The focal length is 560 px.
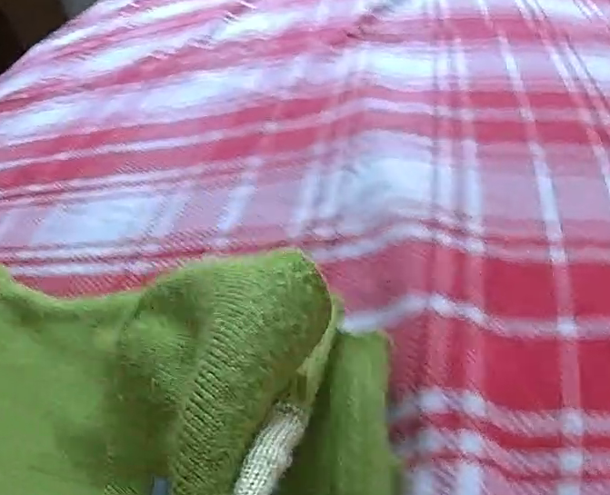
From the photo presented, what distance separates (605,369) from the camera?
0.578ft

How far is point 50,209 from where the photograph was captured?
0.34 meters

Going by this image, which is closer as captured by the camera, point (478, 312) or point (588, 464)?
point (588, 464)

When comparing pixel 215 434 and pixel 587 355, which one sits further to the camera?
pixel 587 355

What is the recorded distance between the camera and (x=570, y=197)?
25.4cm

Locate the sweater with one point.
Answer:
(18, 450)

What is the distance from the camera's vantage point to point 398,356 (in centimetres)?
19.5

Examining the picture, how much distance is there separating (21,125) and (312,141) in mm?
321

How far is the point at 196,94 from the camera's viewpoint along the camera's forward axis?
44.2 cm

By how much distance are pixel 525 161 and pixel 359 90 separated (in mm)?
141

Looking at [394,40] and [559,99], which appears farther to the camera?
[394,40]

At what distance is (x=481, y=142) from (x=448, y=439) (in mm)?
188

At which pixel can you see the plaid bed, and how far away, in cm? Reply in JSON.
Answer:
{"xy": [607, 270], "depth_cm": 21.3}

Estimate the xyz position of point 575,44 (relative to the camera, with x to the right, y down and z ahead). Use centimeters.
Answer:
(23.0, -17.6, 41.0)

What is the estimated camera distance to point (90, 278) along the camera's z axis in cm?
26.5

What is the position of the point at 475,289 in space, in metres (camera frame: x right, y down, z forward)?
(0.068, 0.014, 0.215)

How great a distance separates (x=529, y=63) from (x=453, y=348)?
0.29 m

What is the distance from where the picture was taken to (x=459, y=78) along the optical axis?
1.223ft

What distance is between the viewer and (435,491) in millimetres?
151
